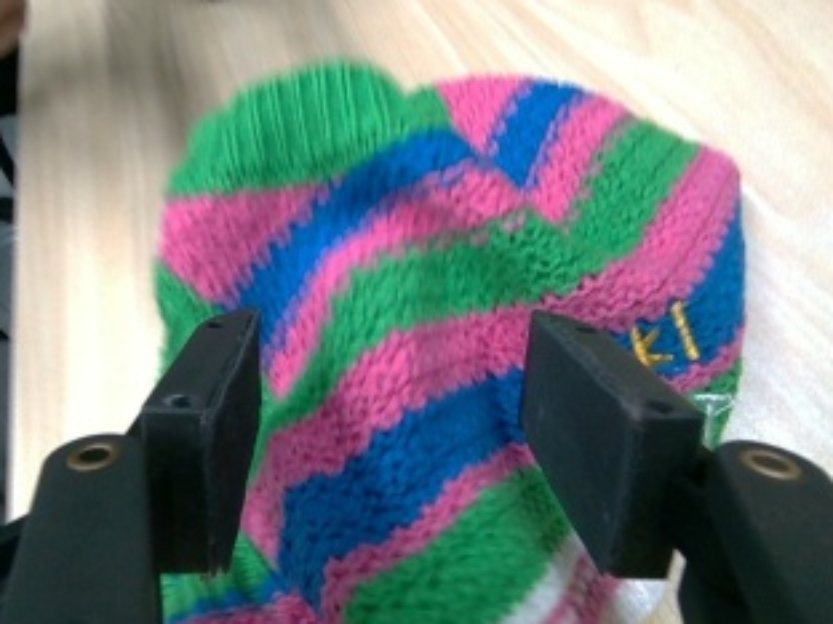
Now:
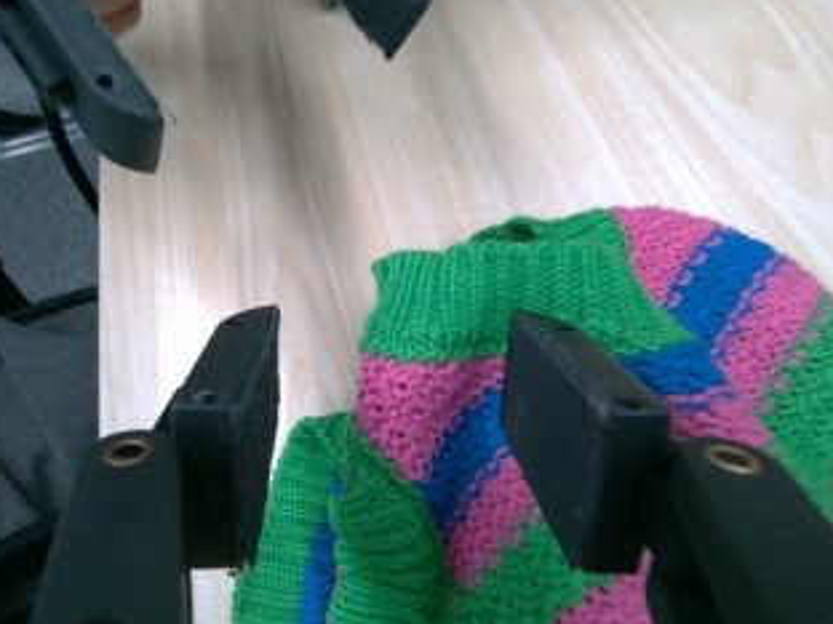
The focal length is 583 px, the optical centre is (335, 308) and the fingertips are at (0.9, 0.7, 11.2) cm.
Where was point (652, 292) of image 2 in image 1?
[474, 145]
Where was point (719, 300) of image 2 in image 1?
[530, 137]
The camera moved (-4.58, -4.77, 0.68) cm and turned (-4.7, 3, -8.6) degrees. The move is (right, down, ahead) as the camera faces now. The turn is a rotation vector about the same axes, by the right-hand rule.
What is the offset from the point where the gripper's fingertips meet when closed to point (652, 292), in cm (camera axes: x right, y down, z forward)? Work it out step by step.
Same point in image 1: (474, 145)
Lens distortion: small
Corrected for the turn = (474, 145) rotated by (4.7, -3, 8.6) degrees = (472, 116)
Disparity in x = 472 − 652 = -180 px
Pixels from centre = 472 − 335 = 137 px
Depth = (focal length × move right − pixels from centre × move ahead) ÷ disparity = (583 × (-4.58) − 137 × 0.68) ÷ (-180) = (-2670.14 − 93.16) ÷ (-180) = -2763.3 ÷ (-180) = 15.4 cm
Right of the camera = (x − centre x) × depth ÷ focal length = (652 − 335) × 15.4 ÷ 583 = 8.4 cm
Down from the camera = (y − centre y) × depth ÷ focal length = (292 − 308) × 15.4 ÷ 583 = -0.4 cm
From the fingertips = (right, down, depth) − fingertips = (8.4, -0.4, 15.4) − (0.9, 0.7, 11.2) = (7.5, -1.1, 4.2) cm
Between the fingers? no
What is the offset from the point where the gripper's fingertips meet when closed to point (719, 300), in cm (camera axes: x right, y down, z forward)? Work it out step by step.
Same point in image 1: (530, 137)
Lens distortion: small
Corrected for the turn = (530, 137) rotated by (4.7, -3, 8.6) degrees = (528, 117)
Disparity in x = 528 − 719 = -191 px
Pixels from centre = 528 − 335 = 193 px
Depth = (focal length × move right − pixels from centre × move ahead) ÷ disparity = (583 × (-4.58) − 193 × 0.68) ÷ (-191) = (-2670.14 − 131.24) ÷ (-191) = -2801.38 ÷ (-191) = 14.7 cm
Right of the camera = (x − centre x) × depth ÷ focal length = (719 − 335) × 14.7 ÷ 583 = 9.7 cm
Down from the camera = (y − centre y) × depth ÷ focal length = (300 − 308) × 14.7 ÷ 583 = -0.2 cm
From the fingertips = (right, down, depth) − fingertips = (9.7, -0.2, 14.7) − (0.9, 0.7, 11.2) = (8.8, -0.9, 3.5) cm
Between the fingers? no
